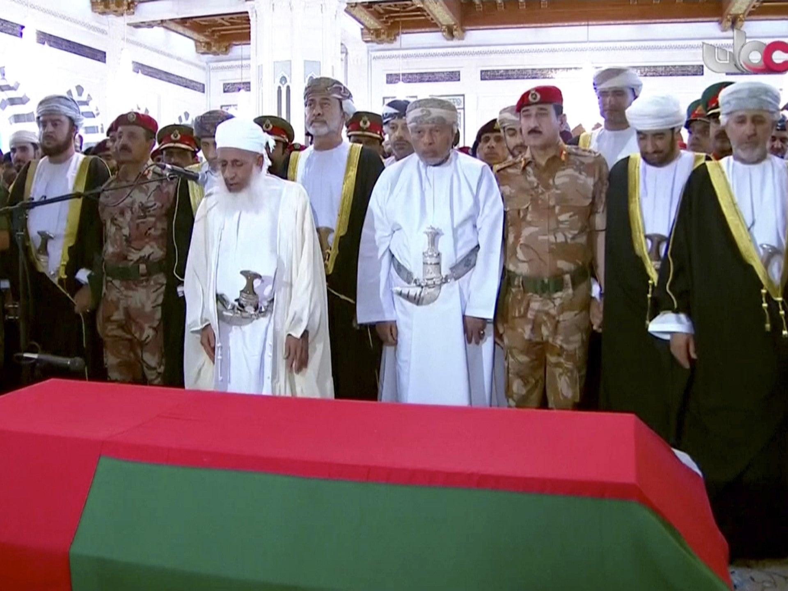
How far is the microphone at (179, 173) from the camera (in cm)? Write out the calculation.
Edges: (155, 165), (205, 178)
Physical span across the line of sight ~ 16.4 cm
Span in the image = sqrt((205 - 155)**2 + (178 - 165)**2) = 52 px
Focal length ~ 780 px
Distance from the camera = focal length * physical span / span in the image = 780 * 16.4 / 52 = 246.0 cm
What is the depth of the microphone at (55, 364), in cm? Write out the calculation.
Edges: (16, 356), (85, 364)
Physical span across the line of sight ~ 18.6 cm
Span in the image = sqrt((85 - 16)**2 + (364 - 356)**2) = 69 px
Distance from the camera = focal length * physical span / span in the image = 780 * 18.6 / 69 = 210.3 cm
